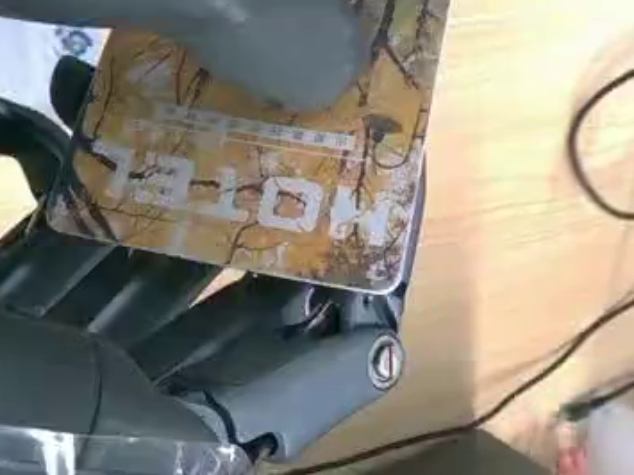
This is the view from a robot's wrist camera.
> In terms of depth, which comes first from the camera: the spot at column 345, row 318 or the spot at column 367, row 447?
The spot at column 345, row 318
> Pick the farther one: the hotel key card near column 274, row 168 or the spot at column 547, row 58.
The spot at column 547, row 58
> In this picture, how far from the camera is the spot at column 149, row 133?
12.2 centimeters
> Compared to the spot at column 456, row 100, how much farther from the lens is the spot at column 509, row 333?
11.2 centimeters
> Camera distance of the spot at column 549, row 206?
47.5 centimeters
> Estimate how far the spot at column 345, row 318 lies from the spot at column 549, row 206 in the physical scene.
37.1 centimeters
